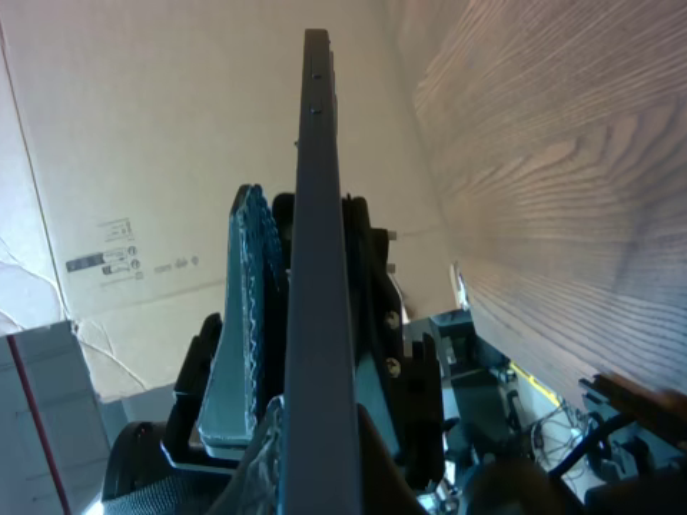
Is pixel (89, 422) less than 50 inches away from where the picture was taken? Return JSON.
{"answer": false}

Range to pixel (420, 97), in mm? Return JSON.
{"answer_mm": 742}

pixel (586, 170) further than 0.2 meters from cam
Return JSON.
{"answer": true}

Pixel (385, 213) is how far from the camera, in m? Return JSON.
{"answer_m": 0.787}

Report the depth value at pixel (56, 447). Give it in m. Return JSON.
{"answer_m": 2.495}

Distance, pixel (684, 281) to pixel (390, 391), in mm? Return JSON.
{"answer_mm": 228}

